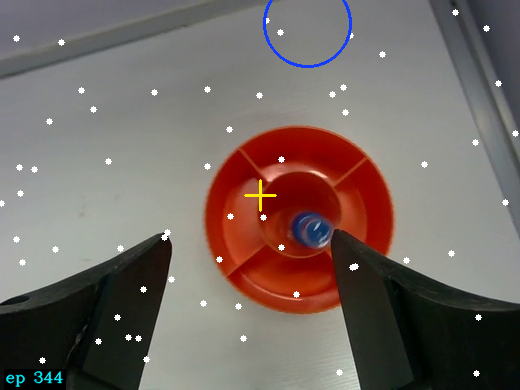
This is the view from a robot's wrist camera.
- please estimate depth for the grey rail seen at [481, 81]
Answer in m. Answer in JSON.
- {"estimate_m": 0.371}
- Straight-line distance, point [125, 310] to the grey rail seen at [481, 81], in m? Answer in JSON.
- {"estimate_m": 0.439}
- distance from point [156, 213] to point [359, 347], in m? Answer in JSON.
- {"estimate_m": 0.290}
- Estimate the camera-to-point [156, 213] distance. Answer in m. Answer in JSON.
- {"estimate_m": 0.356}
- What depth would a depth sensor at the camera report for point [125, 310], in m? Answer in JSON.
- {"estimate_m": 0.100}
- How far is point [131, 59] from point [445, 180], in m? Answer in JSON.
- {"estimate_m": 0.388}
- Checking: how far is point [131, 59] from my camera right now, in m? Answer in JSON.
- {"estimate_m": 0.387}
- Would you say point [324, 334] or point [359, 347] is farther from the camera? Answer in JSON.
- {"estimate": "point [324, 334]"}
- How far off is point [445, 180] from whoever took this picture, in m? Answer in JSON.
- {"estimate_m": 0.344}
